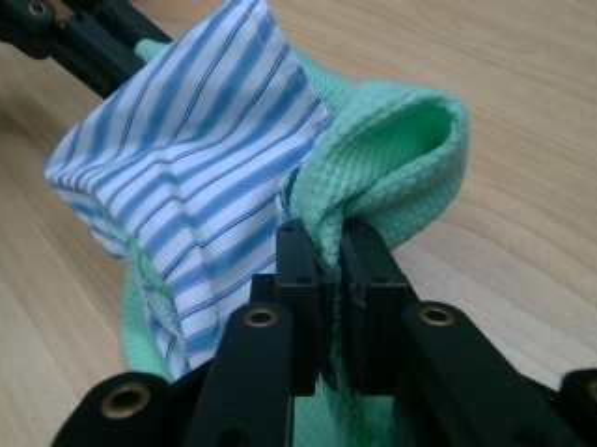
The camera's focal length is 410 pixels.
> Between the spot at (x=107, y=367) and the spot at (x=28, y=121), which is at greater depth?
1: the spot at (x=28, y=121)
2: the spot at (x=107, y=367)
1
> Which is the more faraway one, the spot at (x=489, y=127) or the spot at (x=180, y=138)?
1: the spot at (x=489, y=127)
2: the spot at (x=180, y=138)
1
> In terms of distance from the camera, by what margin does the spot at (x=385, y=43) exceed the spot at (x=159, y=168)?
1: 13 centimetres
2: 27 centimetres
1
> Where along the depth axis is the spot at (x=247, y=246), counting from the camera?
1: 7 centimetres
2: 10 centimetres
2
> Can you estimate how far the spot at (x=107, y=367) is from the spot at (x=180, y=138)?
1: 9 centimetres
2: 19 centimetres
1
